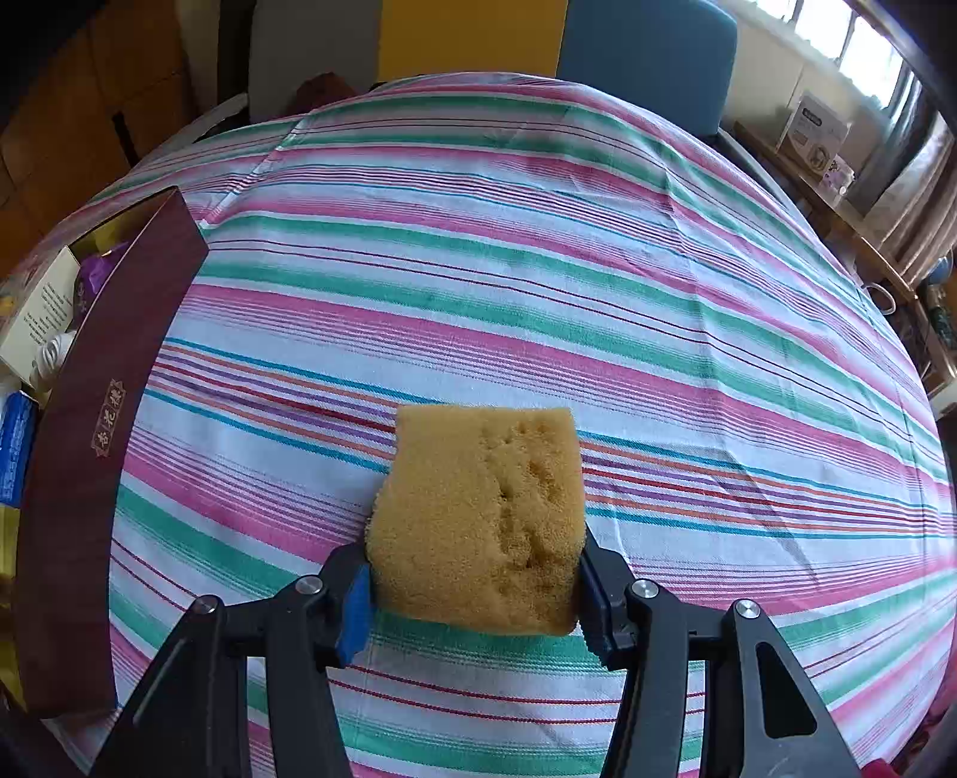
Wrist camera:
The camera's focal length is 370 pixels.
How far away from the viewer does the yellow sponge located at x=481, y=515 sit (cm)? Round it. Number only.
9
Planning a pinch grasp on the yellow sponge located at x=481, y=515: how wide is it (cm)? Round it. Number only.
6
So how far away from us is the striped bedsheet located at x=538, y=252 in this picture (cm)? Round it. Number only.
19
